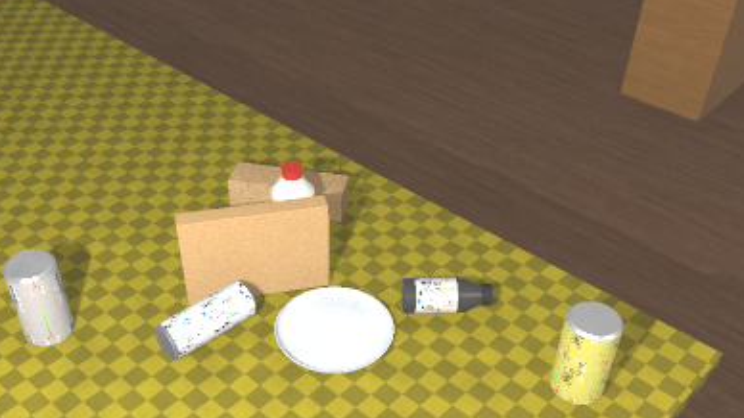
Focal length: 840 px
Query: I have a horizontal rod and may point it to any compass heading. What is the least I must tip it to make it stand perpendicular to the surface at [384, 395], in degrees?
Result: 90
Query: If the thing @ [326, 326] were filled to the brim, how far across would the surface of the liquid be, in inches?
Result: 6.2
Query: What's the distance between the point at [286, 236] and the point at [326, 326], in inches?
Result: 5.3
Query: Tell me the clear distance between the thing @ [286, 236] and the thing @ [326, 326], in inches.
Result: 0.6
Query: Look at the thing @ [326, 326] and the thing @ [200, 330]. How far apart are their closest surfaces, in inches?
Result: 1.2
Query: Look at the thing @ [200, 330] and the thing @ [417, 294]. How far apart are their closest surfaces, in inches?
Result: 8.0
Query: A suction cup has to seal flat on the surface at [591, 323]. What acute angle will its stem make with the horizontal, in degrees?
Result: 89
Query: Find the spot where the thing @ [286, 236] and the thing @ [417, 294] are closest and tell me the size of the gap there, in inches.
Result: 4.2
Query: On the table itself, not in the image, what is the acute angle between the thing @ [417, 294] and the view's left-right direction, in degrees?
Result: 3
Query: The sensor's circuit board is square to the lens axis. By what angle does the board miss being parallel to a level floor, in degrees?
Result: 53
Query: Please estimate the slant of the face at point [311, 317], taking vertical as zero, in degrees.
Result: 90
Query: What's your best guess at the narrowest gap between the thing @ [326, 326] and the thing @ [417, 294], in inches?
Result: 0.8
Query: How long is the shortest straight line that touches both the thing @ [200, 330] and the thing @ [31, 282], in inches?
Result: 4.8
